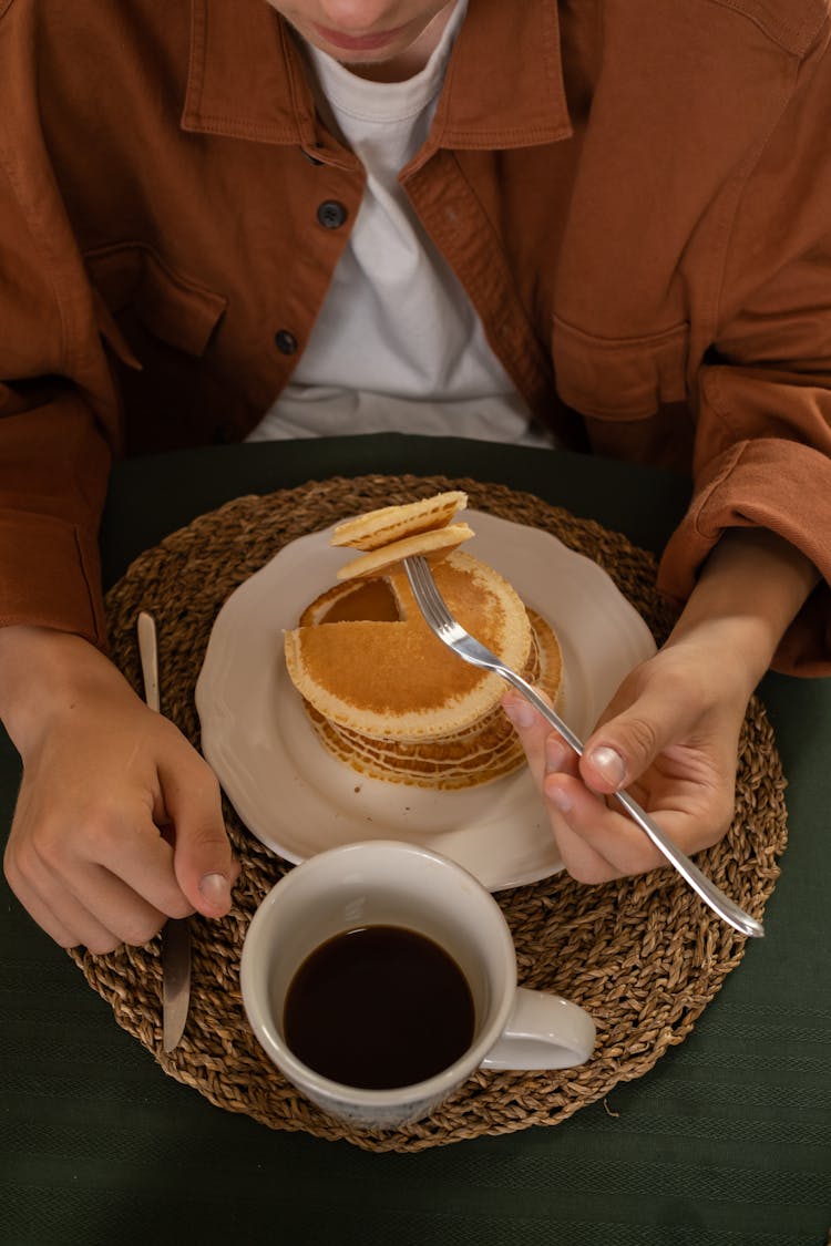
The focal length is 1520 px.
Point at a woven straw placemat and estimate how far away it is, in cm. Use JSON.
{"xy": [550, 919], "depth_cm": 67.5}
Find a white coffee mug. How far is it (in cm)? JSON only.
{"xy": [428, 915], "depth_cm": 61.5}
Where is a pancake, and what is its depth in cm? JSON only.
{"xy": [418, 676], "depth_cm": 70.3}
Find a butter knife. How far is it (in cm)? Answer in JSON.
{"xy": [171, 925], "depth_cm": 66.1}
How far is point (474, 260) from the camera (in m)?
0.83
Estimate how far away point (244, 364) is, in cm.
89.9
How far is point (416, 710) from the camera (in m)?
0.69
